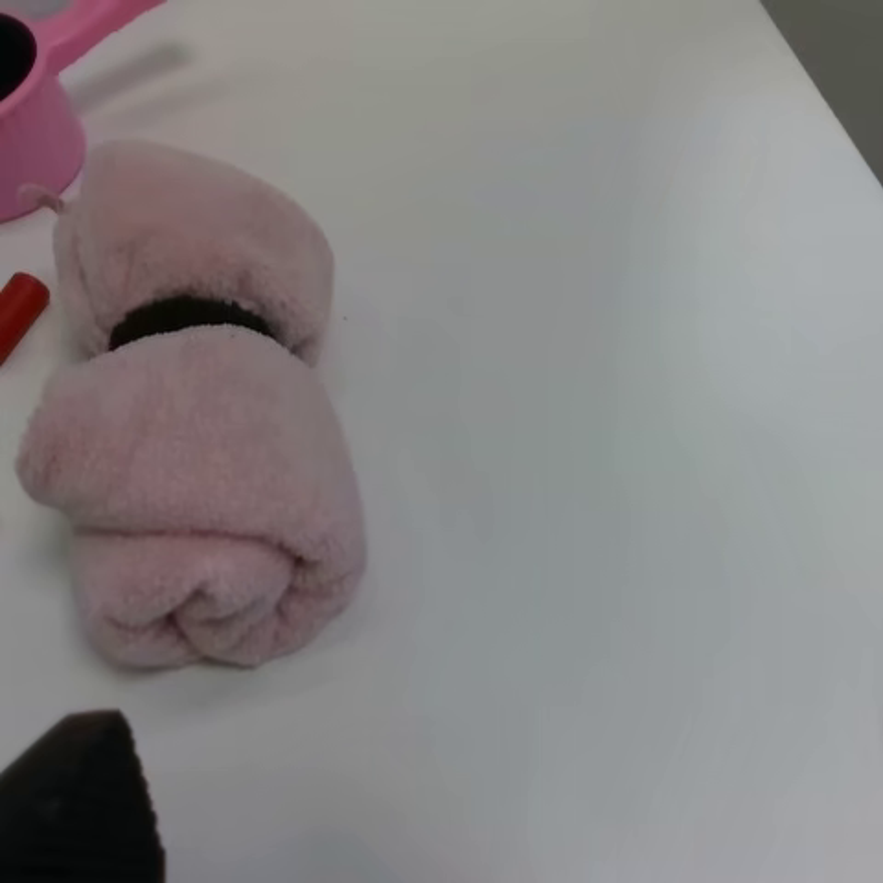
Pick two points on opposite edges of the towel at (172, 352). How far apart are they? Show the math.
Actual span: about 18.7 cm
Endpoints: (147, 144), (210, 659)
Span in the image = sqrt((210 - 147)^2 + (659 - 144)^2) = 519 px
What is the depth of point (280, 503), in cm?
33.9
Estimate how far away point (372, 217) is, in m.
0.48
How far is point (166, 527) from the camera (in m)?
0.33
